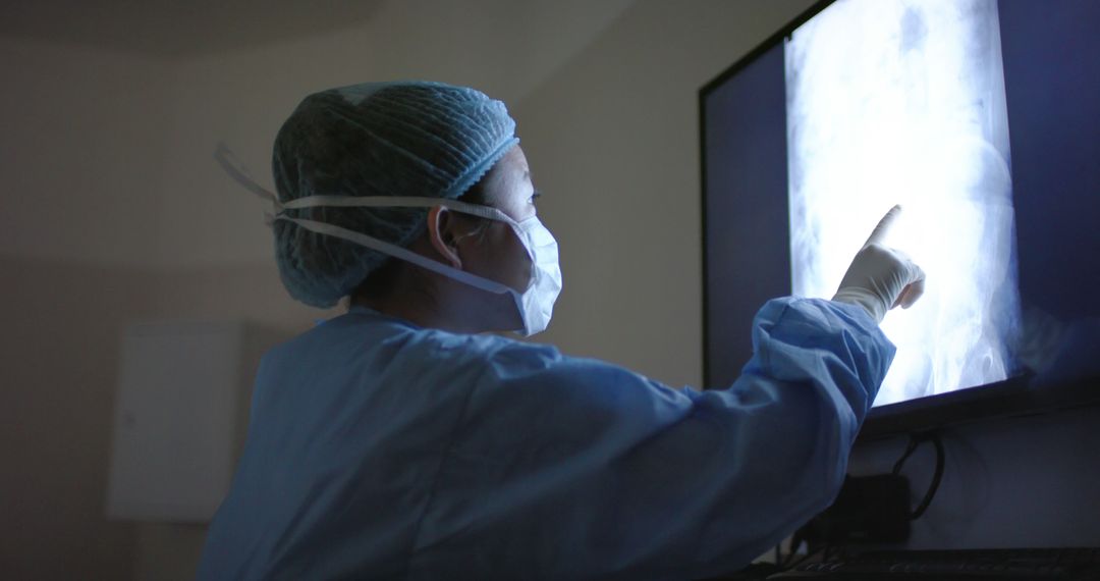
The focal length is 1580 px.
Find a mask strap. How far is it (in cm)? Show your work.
Location: (366, 202)
Edge pixels: (214, 157), (512, 289)
Size in pixels = sqrt((512 - 214)^2 + (289 - 157)^2) = 326 px
Actual size: about 32.0 cm
Depth = focal length * actual size / size in pixels = 1580 * 32.0 / 326 = 155.1 cm
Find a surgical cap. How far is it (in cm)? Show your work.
Location: (375, 165)
Edge pixels: (276, 253), (477, 91)
Size in pixels = sqrt((477 - 276)^2 + (253 - 91)^2) = 258 px
Actual size: about 25.4 cm
Depth = focal length * actual size / size in pixels = 1580 * 25.4 / 258 = 155.6 cm
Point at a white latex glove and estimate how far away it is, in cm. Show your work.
Location: (881, 275)
Edge pixels: (875, 319), (895, 206)
Size in pixels = sqrt((895 - 875)^2 + (319 - 206)^2) = 115 px
Actual size: about 11.5 cm
Depth = focal length * actual size / size in pixels = 1580 * 11.5 / 115 = 158.0 cm
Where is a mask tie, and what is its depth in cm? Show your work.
Location: (246, 179)
Edge pixels: (217, 147), (277, 215)
Size in pixels = sqrt((277 - 217)^2 + (215 - 147)^2) = 91 px
Actual size: about 9.5 cm
Depth = focal length * actual size / size in pixels = 1580 * 9.5 / 91 = 164.9 cm
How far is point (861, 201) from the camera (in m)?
1.864
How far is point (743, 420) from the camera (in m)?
1.326
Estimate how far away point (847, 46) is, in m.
1.921
